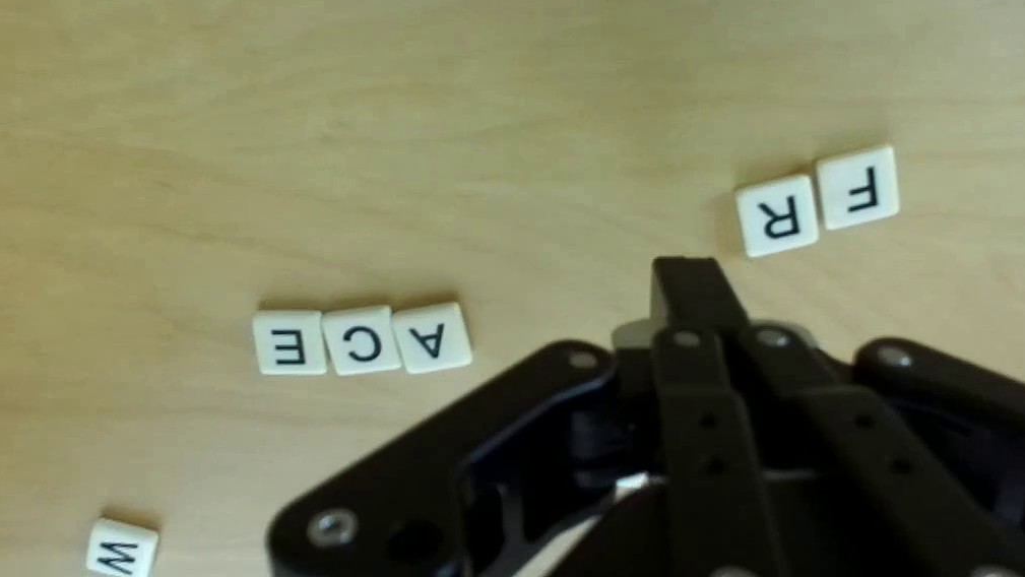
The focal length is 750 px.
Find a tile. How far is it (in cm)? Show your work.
Pixel: (775, 204)
Edge pixels: (741, 224), (815, 207)
Apparent size = sqrt((815 - 741)^2 + (224 - 207)^2) = 76 px
Physical size ≈ 1.9 cm
Distance from the camera = focal length * physical size / apparent size = 750 * 1.9 / 76 = 18.8 cm
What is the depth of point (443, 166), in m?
0.191
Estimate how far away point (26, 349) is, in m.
0.211
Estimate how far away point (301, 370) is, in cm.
20.9
